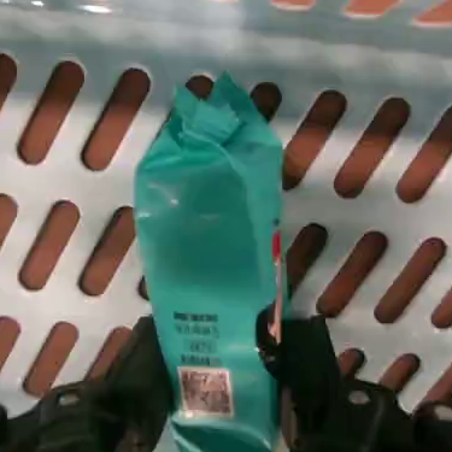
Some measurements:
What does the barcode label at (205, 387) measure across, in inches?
0.5 in
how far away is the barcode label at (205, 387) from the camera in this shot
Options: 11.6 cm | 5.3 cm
11.6 cm
